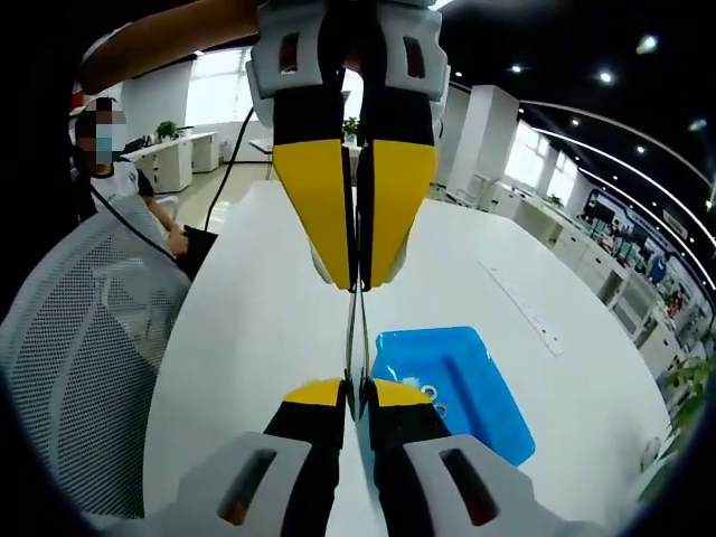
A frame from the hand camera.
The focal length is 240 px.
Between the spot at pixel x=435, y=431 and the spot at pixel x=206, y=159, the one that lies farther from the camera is the spot at pixel x=206, y=159.
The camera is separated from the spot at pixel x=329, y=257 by 7 cm.
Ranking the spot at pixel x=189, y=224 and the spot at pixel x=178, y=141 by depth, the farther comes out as the spot at pixel x=178, y=141.
